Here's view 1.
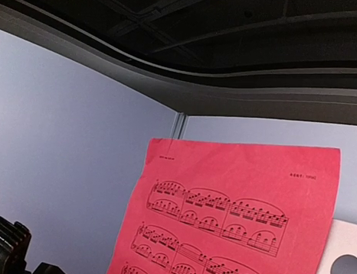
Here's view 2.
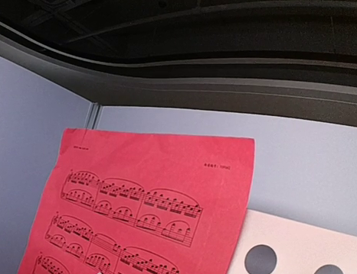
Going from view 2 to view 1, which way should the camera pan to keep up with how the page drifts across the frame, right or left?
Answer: right
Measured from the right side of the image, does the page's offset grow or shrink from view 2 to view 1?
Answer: shrink
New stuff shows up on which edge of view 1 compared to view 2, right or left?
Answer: left
